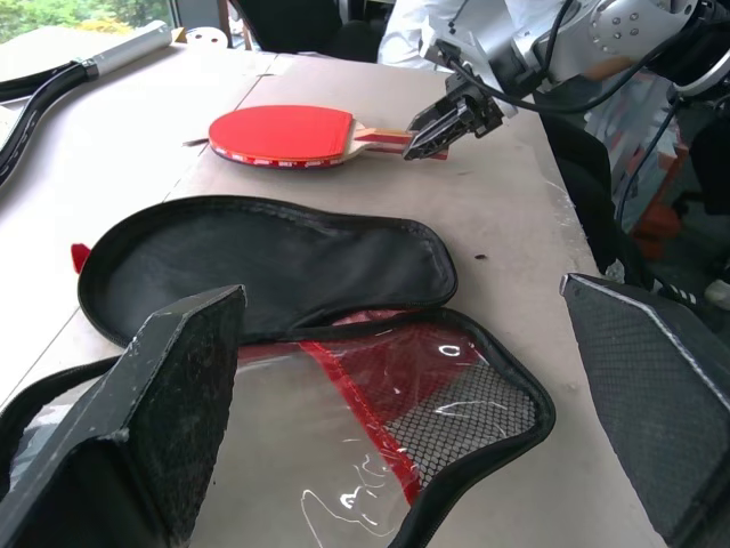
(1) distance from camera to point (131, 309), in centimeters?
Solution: About 30.0 cm
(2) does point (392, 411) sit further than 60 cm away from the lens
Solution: No
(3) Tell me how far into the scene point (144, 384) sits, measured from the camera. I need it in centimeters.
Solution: About 6.0 cm
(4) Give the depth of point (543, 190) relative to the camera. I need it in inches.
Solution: About 17.7 in
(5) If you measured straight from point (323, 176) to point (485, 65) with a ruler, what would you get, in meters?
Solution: About 0.172 m
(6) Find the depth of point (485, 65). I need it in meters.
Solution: About 0.367 m
